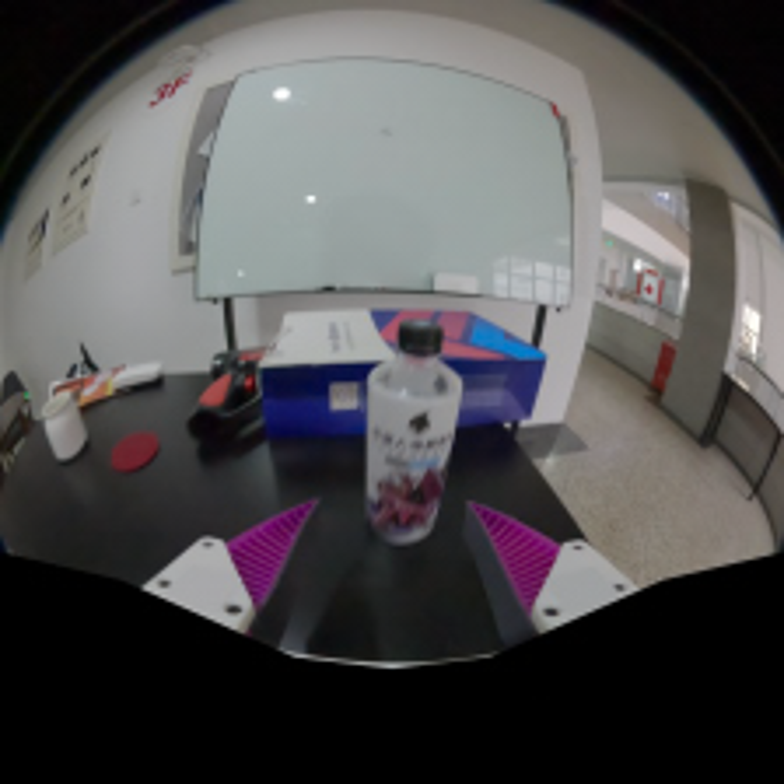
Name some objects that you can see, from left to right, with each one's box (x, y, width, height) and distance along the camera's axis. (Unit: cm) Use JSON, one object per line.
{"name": "black red handheld device", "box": [189, 350, 73, 88], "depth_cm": 39.9}
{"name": "whiteboard", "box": [196, 60, 374, 244], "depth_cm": 68.6}
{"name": "blue cardboard box", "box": [259, 312, 287, 126], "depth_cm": 37.2}
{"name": "clear plastic bottle", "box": [368, 322, 94, 224], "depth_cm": 19.1}

